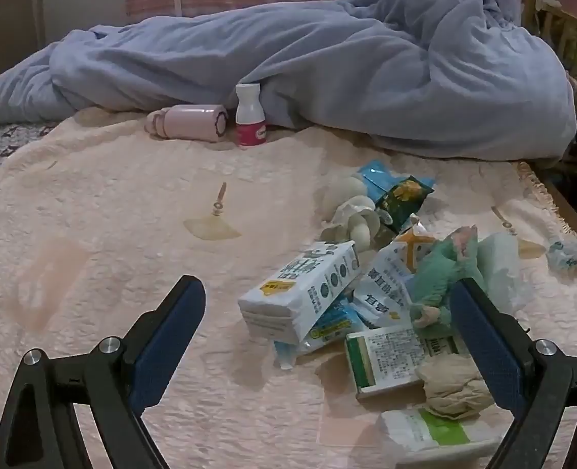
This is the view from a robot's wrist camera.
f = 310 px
- How far does the camera sit from the spot at pixel column 339, row 89 in m?
- The distance from the camera to the spot at pixel column 339, row 89 comes out to 0.432 m.
- i need the depth for the spot at pixel column 488, row 253
Use m.
- The spot at pixel column 488, row 253 has a depth from the camera of 0.239 m.
- Of the spot at pixel column 289, row 253 and the spot at pixel column 188, row 3, which one is farther from the camera?
- As for the spot at pixel column 188, row 3 and the spot at pixel column 289, row 253, the farther away is the spot at pixel column 188, row 3.
- I want to know how far the spot at pixel column 147, row 135 is from the spot at pixel column 227, row 138. Use m.
- The spot at pixel column 227, row 138 lies at a distance from the spot at pixel column 147, row 135 of about 0.171 m.
- What's the spatial distance between the spot at pixel column 568, row 180 and the spot at pixel column 289, row 253 in m?
- The spot at pixel column 289, row 253 lies at a distance from the spot at pixel column 568, row 180 of about 1.362 m.
